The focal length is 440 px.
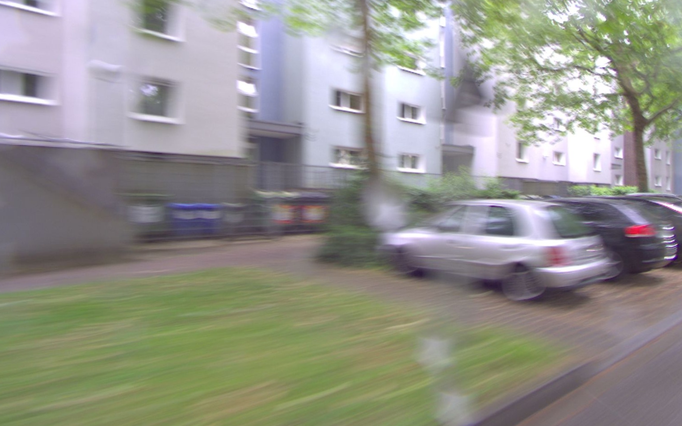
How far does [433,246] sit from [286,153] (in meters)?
15.4

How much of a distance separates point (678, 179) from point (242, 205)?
53525mm

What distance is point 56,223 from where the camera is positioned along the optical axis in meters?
8.84

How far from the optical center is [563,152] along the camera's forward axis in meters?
36.1

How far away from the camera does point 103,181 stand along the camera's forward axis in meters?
10.6

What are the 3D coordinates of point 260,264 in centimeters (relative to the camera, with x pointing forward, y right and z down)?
(855, -151, 93)

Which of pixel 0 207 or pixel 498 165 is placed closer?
pixel 0 207

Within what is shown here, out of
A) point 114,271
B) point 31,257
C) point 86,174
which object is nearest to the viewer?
point 114,271

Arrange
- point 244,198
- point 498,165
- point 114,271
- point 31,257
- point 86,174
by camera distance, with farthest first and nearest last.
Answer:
1. point 498,165
2. point 244,198
3. point 86,174
4. point 31,257
5. point 114,271

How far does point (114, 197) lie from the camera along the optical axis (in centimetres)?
1080

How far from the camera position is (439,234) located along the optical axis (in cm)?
720

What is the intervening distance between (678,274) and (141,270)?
9738 millimetres

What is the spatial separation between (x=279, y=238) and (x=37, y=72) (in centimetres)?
927

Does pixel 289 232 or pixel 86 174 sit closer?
pixel 86 174

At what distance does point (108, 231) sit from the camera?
9376mm

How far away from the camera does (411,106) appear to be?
2708cm

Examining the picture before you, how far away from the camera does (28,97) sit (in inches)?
566

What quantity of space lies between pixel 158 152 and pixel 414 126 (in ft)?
46.6

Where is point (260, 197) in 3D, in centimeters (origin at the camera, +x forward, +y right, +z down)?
(1492, -266, -52)

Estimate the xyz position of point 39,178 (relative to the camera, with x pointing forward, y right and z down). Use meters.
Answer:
(8.66, -5.62, -0.63)

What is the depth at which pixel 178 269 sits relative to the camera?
8.28 metres

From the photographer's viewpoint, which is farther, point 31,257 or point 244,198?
point 244,198

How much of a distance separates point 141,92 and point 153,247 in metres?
6.30
